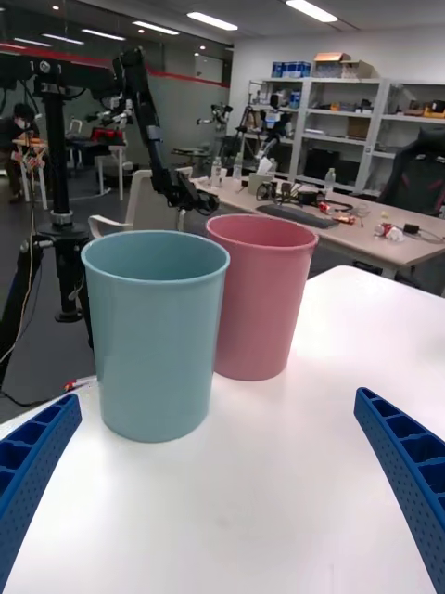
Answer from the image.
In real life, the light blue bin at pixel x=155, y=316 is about 10 inches long.
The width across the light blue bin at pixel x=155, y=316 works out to 5 inches.
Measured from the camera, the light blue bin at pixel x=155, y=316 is 14 inches away.
